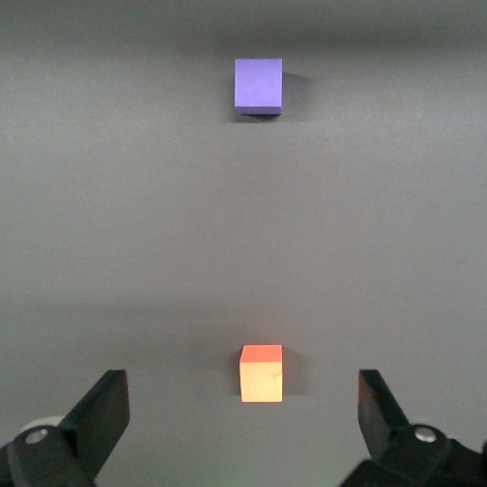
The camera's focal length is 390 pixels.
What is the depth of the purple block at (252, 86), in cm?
51.7
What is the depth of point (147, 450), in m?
0.671
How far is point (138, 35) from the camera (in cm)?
56.2
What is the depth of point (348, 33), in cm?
54.8
